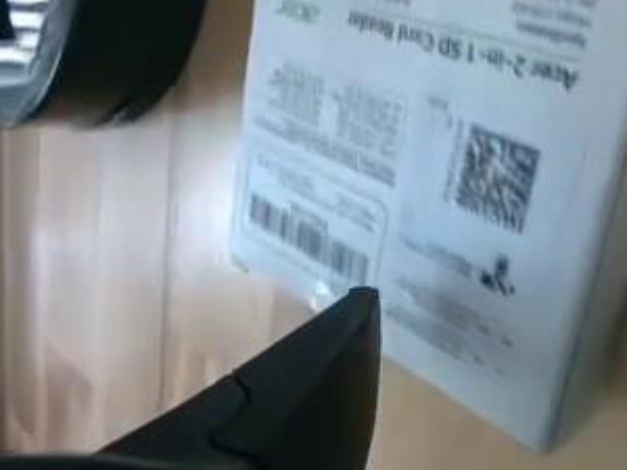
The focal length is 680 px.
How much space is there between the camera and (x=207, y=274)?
0.193 metres

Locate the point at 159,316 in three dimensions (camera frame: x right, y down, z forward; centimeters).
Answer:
(-4.4, 2.4, 21.6)

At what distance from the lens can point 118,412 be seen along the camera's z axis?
0.816 feet

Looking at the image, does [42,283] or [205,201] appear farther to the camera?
[42,283]

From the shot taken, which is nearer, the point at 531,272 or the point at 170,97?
the point at 531,272

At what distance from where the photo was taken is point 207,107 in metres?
0.181

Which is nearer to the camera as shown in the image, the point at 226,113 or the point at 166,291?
the point at 226,113

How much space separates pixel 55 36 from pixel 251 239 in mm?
72

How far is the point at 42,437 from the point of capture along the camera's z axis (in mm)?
302

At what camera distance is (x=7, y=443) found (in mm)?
333

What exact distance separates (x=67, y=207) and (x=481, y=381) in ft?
0.591

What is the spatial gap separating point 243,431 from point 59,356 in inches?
9.03

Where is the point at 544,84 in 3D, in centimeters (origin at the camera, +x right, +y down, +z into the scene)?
(3.2, -2.1, 9.0)

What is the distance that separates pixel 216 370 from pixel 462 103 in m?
0.124

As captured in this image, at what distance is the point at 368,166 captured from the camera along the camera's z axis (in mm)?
118

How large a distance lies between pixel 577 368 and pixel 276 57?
7.9 cm

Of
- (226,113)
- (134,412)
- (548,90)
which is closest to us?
(548,90)

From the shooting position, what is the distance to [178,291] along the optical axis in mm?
207

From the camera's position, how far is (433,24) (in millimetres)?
103

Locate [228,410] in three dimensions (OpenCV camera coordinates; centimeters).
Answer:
(-0.8, 1.7, 7.0)

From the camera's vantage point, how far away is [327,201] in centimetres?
12.8

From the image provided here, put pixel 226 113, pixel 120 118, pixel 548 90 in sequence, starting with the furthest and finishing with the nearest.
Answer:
pixel 120 118, pixel 226 113, pixel 548 90

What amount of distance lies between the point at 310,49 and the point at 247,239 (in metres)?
0.044
